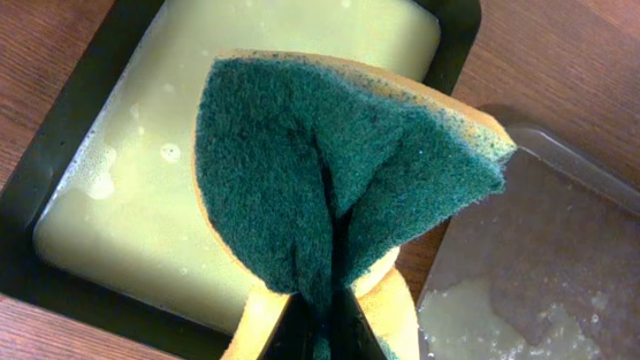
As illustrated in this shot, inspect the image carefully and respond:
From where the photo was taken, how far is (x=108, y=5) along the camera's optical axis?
22.5 centimetres

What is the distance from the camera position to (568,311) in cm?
29.4

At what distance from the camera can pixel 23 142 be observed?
0.21 meters

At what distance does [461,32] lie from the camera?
0.25 meters

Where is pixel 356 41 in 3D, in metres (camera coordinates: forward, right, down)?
(0.256, 0.025, -0.096)

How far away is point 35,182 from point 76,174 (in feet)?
0.08

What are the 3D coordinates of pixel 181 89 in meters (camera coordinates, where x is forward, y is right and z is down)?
(0.231, -0.086, -0.056)

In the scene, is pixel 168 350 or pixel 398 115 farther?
pixel 168 350

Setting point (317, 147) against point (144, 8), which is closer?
point (317, 147)

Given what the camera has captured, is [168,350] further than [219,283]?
No

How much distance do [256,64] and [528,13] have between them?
30.0 cm

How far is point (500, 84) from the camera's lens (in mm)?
287

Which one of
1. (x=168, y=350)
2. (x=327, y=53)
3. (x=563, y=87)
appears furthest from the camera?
(x=563, y=87)

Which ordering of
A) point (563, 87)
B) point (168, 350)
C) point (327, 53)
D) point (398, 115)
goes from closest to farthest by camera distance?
1. point (398, 115)
2. point (168, 350)
3. point (327, 53)
4. point (563, 87)

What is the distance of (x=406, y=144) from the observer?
0.09m

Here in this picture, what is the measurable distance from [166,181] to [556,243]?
0.963ft

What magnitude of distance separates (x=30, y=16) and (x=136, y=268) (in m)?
0.16

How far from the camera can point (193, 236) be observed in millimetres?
231

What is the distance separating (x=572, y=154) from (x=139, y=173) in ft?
1.03

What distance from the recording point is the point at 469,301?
0.901 ft

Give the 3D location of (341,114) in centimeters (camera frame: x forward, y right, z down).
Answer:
(8.5, 0.5, -1.5)

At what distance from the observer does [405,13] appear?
0.867ft

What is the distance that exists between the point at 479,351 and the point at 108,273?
25.8 centimetres
